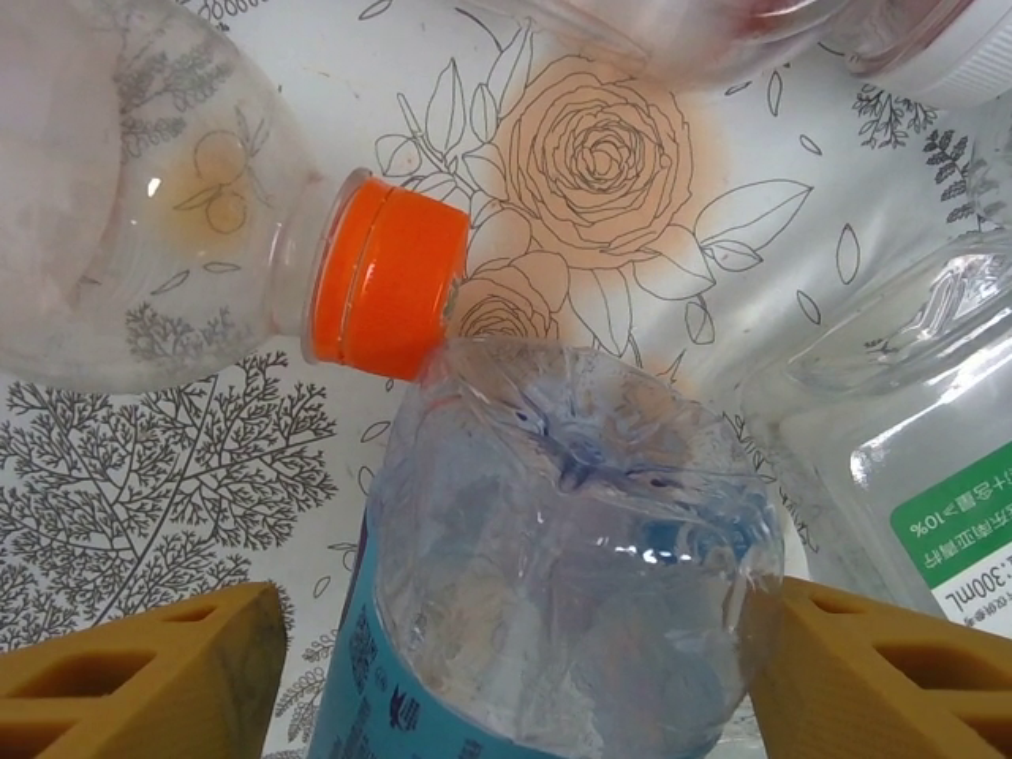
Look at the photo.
Could you work out how the orange cap at (388,277) must move to reach the light-blue label at (415,706), in terms of the camera's left/right, up/down and forward/back? Give it in centimeters.
Right: 0.6 centimetres, down: 5.3 centimetres, back: 1.9 centimetres
is a 3 centimetres opening between the fingers too small for the orange cap at (388,277)? Answer yes or no.
No
